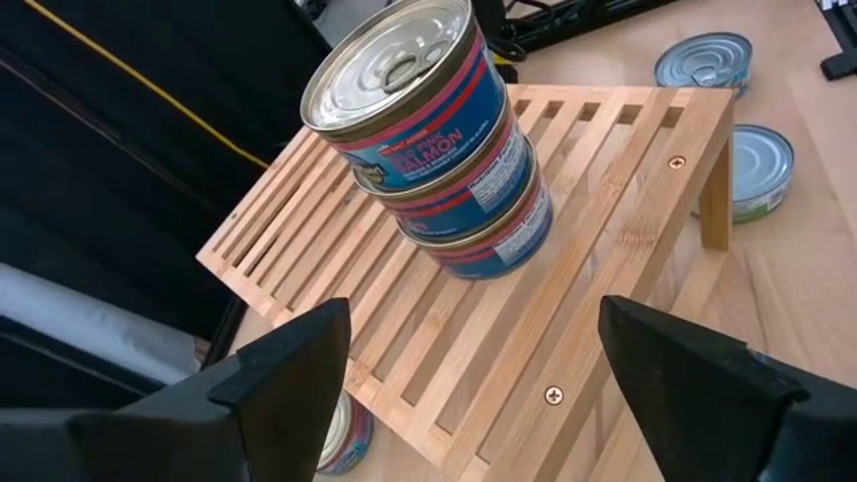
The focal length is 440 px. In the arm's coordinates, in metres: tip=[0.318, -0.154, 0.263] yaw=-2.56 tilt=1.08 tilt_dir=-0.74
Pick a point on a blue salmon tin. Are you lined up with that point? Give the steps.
Blue salmon tin: at (447, 208)
Spot straight below the gripper: (563, 431)
Offset right in the picture ≈ -0.024 m
Offset up in the picture ≈ 0.087 m
Picture right, in the arm's axes = (cos(yaw), sin(yaw)) = (cos(-2.56), sin(-2.56)) = (-0.836, -0.549)
Picture up, in the arm's axes = (-sin(yaw), cos(yaw)) = (0.549, -0.836)
Move = offset right · picture right + offset up · picture up = -0.024 · (-0.836, -0.549) + 0.087 · (0.549, -0.836) = (0.068, -0.060) m
Goal = tip + move = (0.318, -0.154) + (0.068, -0.060) = (0.386, -0.214) m
Length of the move = √(0.068² + (-0.060)²) = 0.091 m
Lined up (within 0.02 m)? 0.091 ≥ 0.02, so no
